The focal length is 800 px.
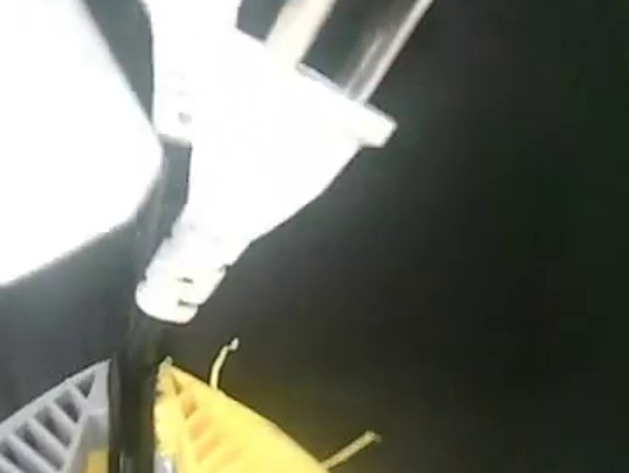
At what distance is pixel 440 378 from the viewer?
0.117 meters

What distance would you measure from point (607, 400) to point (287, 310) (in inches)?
1.91

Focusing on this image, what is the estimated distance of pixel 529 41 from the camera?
0.105m

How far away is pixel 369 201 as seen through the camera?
0.355 ft

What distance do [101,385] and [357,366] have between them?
3.7 centimetres

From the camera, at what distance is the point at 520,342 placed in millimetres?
117

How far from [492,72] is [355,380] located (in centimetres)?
4.5

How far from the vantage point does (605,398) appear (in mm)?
122

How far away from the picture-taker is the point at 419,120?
0.347ft

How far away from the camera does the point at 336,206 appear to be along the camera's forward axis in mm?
108

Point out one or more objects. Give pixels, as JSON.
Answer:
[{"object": "white two-prong plug", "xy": [257, 130]}]

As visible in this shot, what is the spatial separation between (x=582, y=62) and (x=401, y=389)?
0.049 metres

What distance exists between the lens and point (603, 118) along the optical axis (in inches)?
4.30

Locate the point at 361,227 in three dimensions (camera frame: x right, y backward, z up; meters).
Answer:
(0.006, -0.109, 0.001)

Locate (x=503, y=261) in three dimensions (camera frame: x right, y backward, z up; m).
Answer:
(0.025, -0.113, -0.003)
